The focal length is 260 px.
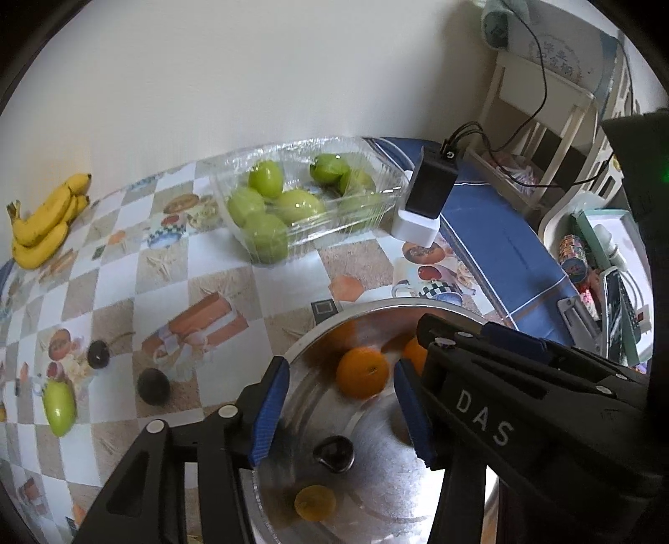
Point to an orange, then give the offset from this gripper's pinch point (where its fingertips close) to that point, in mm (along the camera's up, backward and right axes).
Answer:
[362, 373], offset (-17, -32, 16)

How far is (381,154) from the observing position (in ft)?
1.265

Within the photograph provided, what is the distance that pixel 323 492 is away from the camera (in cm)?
12.7

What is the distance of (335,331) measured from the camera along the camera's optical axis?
0.177 meters

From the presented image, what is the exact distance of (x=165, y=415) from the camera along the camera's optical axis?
15.2cm

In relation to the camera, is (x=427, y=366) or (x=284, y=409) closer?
(x=427, y=366)

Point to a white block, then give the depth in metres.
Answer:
(416, 227), 0.256 metres

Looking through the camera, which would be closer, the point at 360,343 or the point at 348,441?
the point at 348,441

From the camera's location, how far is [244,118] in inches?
12.64

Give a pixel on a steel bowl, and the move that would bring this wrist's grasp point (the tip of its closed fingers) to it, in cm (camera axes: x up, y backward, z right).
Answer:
(379, 308), offset (2.5, -5.7, 3.0)

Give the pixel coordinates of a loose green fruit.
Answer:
[61,404]

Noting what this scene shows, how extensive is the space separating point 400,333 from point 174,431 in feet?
0.564

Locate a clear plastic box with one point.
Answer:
(376, 168)

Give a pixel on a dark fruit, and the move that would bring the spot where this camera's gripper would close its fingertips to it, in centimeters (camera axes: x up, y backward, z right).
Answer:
(335, 454), offset (-6.7, -1.0, -0.2)

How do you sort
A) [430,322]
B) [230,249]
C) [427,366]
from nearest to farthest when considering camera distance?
[427,366], [430,322], [230,249]

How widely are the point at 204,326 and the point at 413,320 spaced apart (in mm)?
174

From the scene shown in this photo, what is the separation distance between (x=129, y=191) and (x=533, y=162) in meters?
1.018

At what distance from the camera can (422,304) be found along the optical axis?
0.193 m

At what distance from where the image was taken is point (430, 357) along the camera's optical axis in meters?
0.074

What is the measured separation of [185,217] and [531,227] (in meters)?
0.533

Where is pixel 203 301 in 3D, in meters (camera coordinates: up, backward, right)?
(-0.007, -0.210, -0.122)

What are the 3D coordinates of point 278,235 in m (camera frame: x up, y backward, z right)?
(0.050, -0.210, -0.051)

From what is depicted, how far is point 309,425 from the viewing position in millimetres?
165
